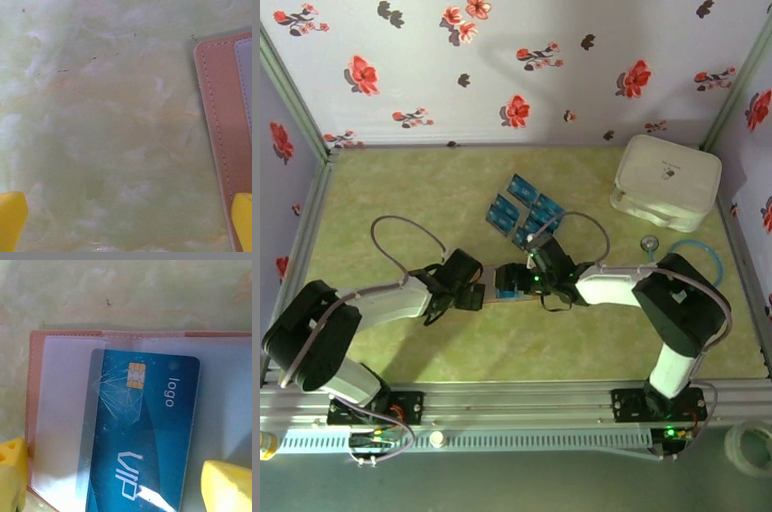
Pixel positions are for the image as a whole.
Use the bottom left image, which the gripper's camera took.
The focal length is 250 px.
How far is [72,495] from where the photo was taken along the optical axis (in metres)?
0.136

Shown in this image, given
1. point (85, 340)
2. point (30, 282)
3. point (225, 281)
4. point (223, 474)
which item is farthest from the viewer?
point (30, 282)

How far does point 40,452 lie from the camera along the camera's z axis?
15.3 centimetres

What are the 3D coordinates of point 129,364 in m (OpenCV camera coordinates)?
(0.001, -0.010, 0.117)

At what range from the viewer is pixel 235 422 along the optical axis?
96 mm

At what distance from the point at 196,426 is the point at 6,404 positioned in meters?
0.142

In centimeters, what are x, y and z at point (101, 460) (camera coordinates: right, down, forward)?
(-1.2, 3.6, 12.4)

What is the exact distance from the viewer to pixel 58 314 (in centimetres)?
15.4

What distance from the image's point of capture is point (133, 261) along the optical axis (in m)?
0.125

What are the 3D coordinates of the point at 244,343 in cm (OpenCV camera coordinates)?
(4.4, -1.6, 9.8)

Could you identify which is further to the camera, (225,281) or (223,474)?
(225,281)

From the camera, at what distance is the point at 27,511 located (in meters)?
0.166

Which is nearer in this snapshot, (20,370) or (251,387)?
(251,387)

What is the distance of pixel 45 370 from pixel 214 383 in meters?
0.098

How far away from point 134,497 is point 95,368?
63 millimetres

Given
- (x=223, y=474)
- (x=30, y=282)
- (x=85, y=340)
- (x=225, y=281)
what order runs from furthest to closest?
(x=30, y=282) > (x=85, y=340) > (x=225, y=281) > (x=223, y=474)

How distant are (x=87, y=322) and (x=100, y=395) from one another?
0.044 metres

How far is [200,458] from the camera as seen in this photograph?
0.337ft

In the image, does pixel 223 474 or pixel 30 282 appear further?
pixel 30 282

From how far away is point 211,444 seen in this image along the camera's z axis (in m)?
0.101

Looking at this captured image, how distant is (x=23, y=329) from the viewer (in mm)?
173

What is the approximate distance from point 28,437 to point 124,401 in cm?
8.1

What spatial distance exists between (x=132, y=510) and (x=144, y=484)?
0.014 m
